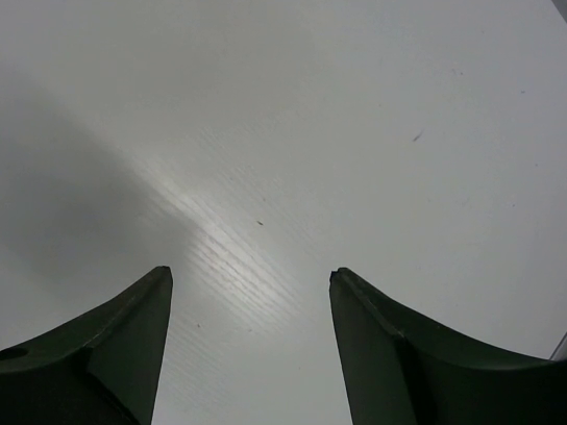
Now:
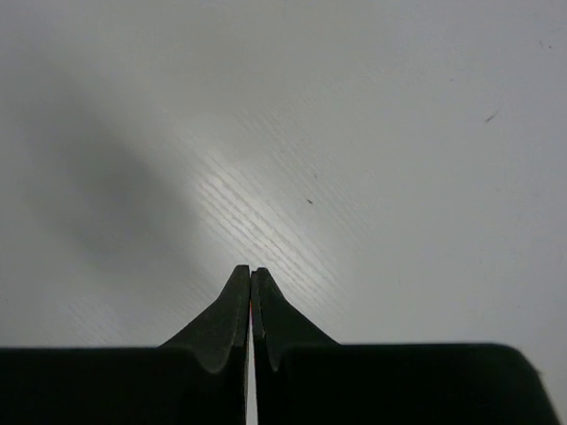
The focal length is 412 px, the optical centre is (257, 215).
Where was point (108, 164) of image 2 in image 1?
[65, 199]
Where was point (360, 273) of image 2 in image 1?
[312, 287]
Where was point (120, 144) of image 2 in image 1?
[75, 180]
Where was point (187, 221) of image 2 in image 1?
[144, 249]
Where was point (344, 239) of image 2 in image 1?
[295, 256]
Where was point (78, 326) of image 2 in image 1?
hidden
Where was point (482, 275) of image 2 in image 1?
[422, 280]
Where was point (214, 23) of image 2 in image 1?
[160, 63]
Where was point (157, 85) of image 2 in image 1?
[109, 123]
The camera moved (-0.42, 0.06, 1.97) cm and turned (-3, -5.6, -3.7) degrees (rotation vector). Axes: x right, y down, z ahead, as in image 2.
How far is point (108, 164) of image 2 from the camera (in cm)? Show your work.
Same point in image 1: (65, 199)
Lens distortion: small
Corrected for the turn = (65, 199) rotated by (3, 5.6, 3.7) degrees = (113, 168)
Shift in x = 113 − 108 = 5 px, too small to triangulate
Depth by eye ≈ 26.9 cm
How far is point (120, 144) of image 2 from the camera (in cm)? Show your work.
Same point in image 1: (75, 180)
Lens distortion: small
Corrected for the turn = (75, 180) rotated by (3, 5.6, 3.7) degrees = (123, 150)
Shift in y = 150 − 144 = 6 px, too small to triangulate
Depth by eye ≈ 26.9 cm
